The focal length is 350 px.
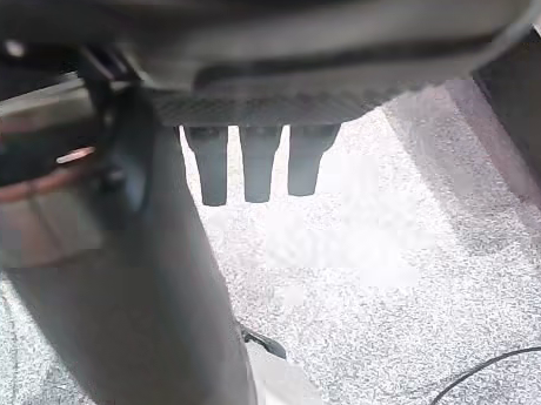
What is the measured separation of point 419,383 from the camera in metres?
0.540

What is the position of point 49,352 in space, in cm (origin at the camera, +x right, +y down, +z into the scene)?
(-35.9, 24.6, 52.8)

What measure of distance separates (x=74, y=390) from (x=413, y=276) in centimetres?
56.3

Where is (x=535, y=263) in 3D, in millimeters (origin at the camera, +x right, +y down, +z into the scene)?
(398, 95, 585)

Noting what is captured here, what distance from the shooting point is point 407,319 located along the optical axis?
22.04 inches

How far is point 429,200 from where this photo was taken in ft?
1.985

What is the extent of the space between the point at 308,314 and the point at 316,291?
37 millimetres

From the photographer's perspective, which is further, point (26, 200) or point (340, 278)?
point (340, 278)

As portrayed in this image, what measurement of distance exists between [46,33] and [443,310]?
24.56 inches

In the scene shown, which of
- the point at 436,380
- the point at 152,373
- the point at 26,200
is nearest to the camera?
the point at 26,200

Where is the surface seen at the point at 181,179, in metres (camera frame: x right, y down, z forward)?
(-0.017, -0.004, 0.066)

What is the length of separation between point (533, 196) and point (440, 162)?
14.5cm

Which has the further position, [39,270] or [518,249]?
[518,249]

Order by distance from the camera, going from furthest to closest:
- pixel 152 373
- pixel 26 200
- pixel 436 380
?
pixel 436 380 > pixel 152 373 > pixel 26 200

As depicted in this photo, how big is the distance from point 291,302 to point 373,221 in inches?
7.33

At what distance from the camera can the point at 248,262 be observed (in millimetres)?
574

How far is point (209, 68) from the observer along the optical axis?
5.2 centimetres

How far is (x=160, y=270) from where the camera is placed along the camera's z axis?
60mm

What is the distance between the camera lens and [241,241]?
58.2 cm

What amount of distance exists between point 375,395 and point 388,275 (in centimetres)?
17.9

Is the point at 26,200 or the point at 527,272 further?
the point at 527,272

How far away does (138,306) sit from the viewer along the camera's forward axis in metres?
0.060

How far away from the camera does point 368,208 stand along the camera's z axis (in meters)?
0.600
